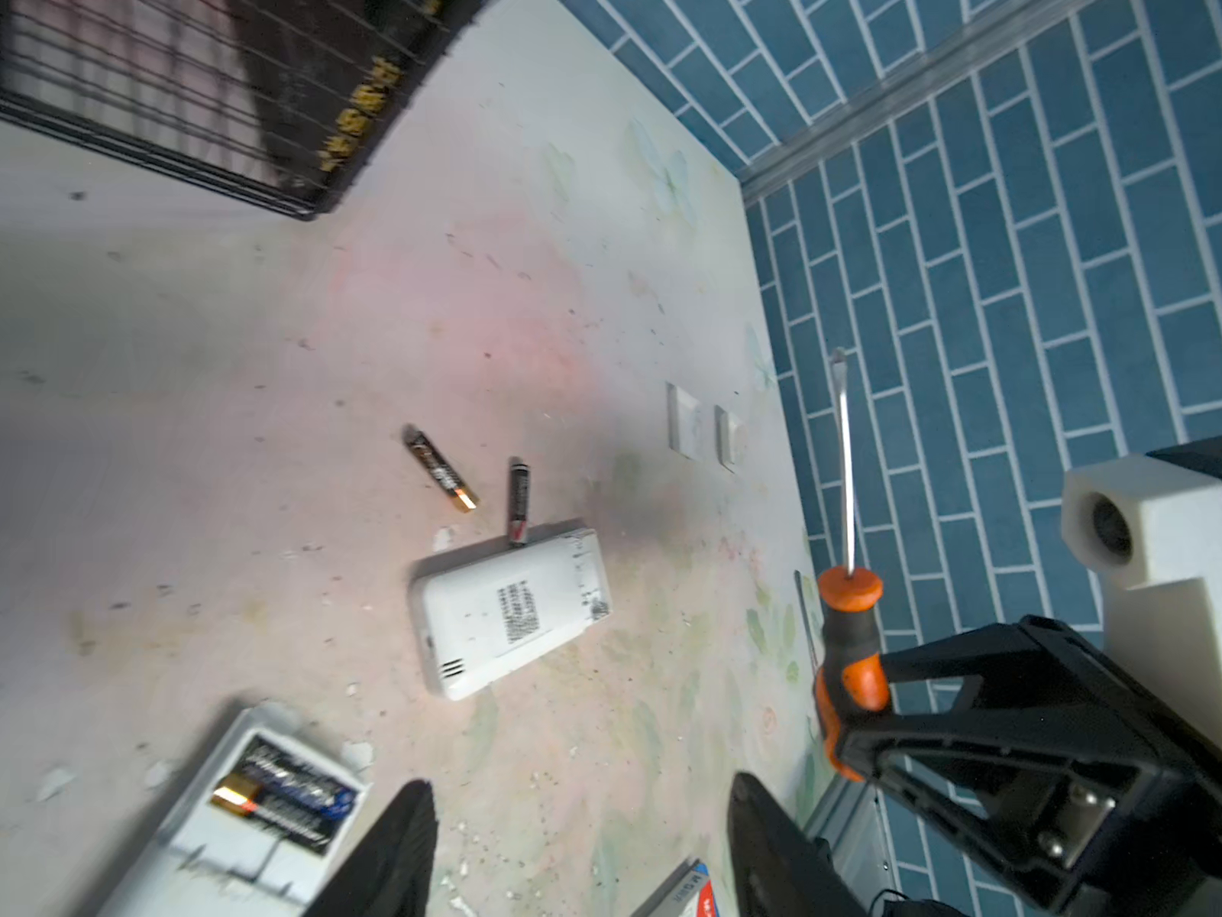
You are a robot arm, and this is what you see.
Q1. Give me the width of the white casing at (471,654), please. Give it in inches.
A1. ~2.1 inches.

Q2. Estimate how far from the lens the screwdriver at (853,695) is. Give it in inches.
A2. ~6.6 inches.

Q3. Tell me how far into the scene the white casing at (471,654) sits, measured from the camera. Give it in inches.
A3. ~9.3 inches.

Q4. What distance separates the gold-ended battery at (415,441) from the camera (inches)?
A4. ~9.7 inches.

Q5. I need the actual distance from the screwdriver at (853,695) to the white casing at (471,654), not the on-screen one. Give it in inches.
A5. ~6.1 inches.

